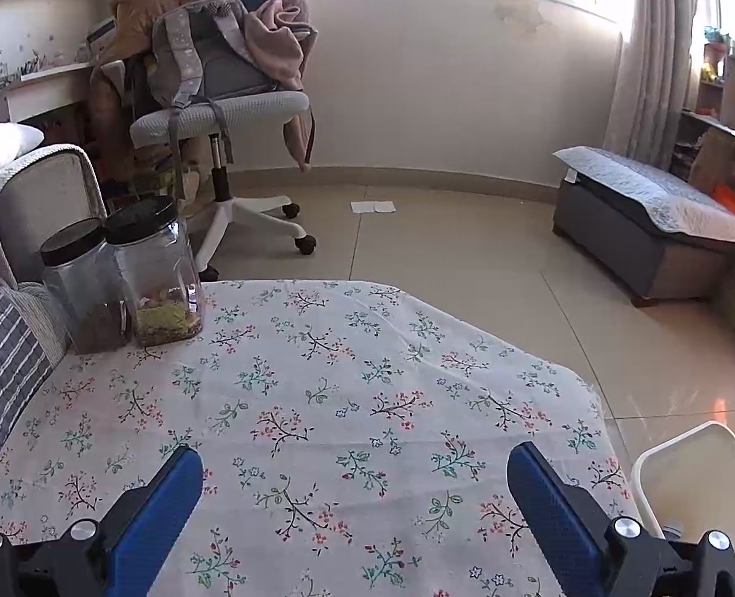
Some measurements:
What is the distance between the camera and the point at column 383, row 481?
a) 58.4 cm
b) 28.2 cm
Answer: b)
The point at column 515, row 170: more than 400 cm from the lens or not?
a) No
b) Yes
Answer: a)
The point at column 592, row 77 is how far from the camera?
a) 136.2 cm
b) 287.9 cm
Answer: a)
